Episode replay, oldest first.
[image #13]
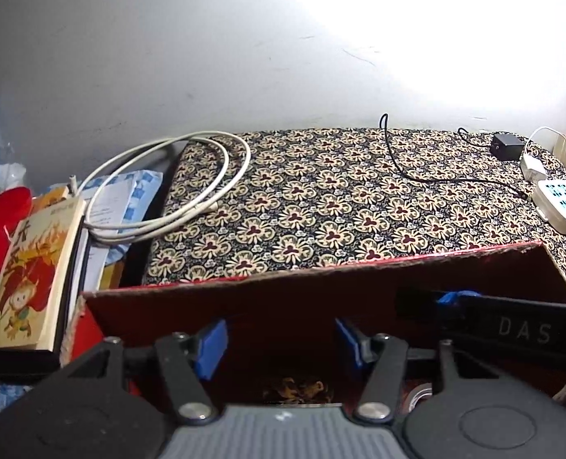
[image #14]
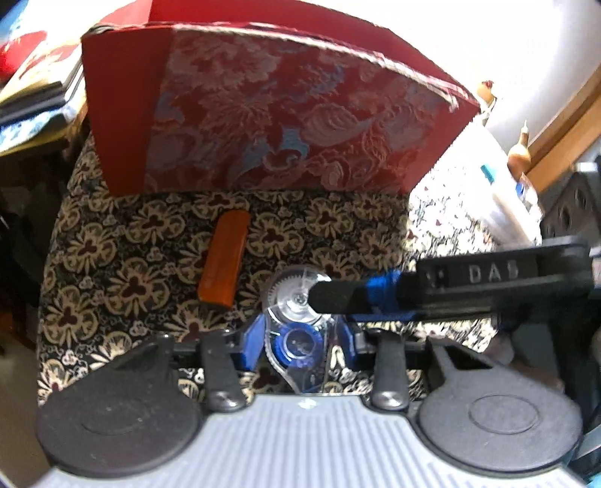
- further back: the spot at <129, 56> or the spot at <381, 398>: the spot at <129, 56>
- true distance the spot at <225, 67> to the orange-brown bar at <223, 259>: 11.2 cm
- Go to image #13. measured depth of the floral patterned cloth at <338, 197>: 37.0 cm
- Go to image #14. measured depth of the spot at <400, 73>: 14.5 cm
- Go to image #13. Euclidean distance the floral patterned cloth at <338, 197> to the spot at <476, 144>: 34.0 cm
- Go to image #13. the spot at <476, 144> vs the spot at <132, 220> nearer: the spot at <132, 220>
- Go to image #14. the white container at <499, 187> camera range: 29.3 cm
